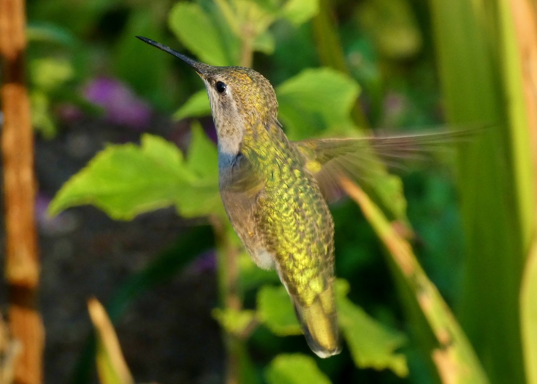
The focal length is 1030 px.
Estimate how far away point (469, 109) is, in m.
0.320
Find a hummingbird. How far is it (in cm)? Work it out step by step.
Location: (284, 191)
Endpoints: (233, 66), (340, 350)
Size in the image = sqrt((340 - 233)**2 + (350 - 66)**2) = 303 px
Actual size ~ 7.5 cm
Distance = focal length * actual size / size in the image = 1030 * 7.5 / 303 = 25.5 cm
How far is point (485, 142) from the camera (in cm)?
32.3
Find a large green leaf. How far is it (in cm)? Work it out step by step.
Location: (147, 179)
Endpoints: (60, 189), (216, 171)
Size in the image = sqrt((216 - 60)**2 + (189 - 171)**2) = 157 px
Actual size ~ 4.3 cm
Distance = focal length * actual size / size in the image = 1030 * 4.3 / 157 = 28.2 cm
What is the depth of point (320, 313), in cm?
26.4
